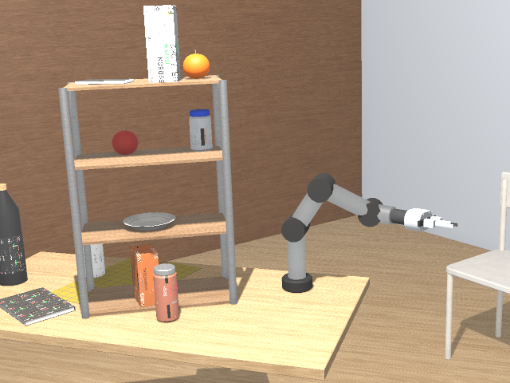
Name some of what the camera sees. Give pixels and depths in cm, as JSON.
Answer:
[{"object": "plate", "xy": [149, 220], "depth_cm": 201.0}, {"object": "jar", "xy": [200, 130], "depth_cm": 192.9}]

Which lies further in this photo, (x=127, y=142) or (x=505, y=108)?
(x=505, y=108)

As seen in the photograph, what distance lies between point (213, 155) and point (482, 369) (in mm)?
2003

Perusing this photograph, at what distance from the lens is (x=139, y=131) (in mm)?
4601

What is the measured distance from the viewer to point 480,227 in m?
4.893

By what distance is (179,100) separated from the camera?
4730mm

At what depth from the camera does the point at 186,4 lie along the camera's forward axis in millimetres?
4638

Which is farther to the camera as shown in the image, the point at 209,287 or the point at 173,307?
the point at 209,287

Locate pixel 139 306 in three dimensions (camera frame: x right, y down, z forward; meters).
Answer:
(-0.319, 0.317, 1.931)

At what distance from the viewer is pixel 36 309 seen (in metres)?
1.926

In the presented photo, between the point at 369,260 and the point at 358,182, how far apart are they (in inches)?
47.38

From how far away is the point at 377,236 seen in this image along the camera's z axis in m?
5.262

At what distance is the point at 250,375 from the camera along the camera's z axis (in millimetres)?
3250

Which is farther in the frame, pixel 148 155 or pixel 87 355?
pixel 87 355

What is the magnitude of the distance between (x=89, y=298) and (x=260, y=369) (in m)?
0.637

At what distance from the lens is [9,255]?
2.129m

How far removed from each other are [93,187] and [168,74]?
2822mm

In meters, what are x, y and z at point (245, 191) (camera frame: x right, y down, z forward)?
(-0.068, -0.003, 5.170)
